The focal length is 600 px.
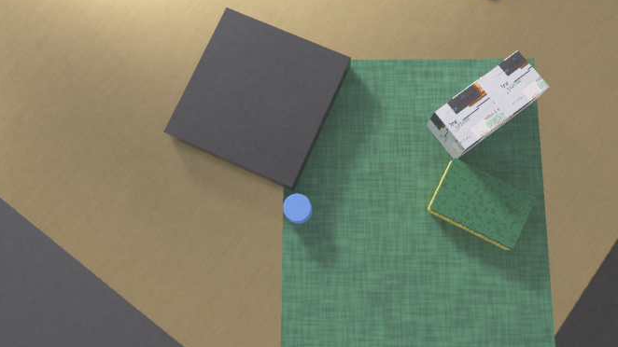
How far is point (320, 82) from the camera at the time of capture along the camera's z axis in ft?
2.564

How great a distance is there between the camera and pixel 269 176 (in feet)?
2.508

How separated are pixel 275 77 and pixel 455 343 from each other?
0.410 meters

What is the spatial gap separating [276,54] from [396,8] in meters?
0.186

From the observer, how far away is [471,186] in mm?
755

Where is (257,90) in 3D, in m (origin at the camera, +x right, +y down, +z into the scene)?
(-0.068, -0.109, 0.784)

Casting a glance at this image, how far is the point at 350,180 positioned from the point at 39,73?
0.463m

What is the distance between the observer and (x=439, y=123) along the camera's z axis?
29.30 inches

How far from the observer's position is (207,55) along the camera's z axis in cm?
79.7

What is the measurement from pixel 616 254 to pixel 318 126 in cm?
127.3

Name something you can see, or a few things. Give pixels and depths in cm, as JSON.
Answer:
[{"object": "box", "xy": [259, 98], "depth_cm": 78.3}, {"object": "cylinder", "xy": [297, 208], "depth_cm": 76.0}, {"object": "sponge", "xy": [482, 204], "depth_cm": 75.1}]

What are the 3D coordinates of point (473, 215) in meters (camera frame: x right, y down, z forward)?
(0.207, 0.053, 0.749)

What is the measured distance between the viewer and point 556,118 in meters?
0.792

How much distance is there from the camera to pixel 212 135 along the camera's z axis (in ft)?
2.551

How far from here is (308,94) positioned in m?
0.780
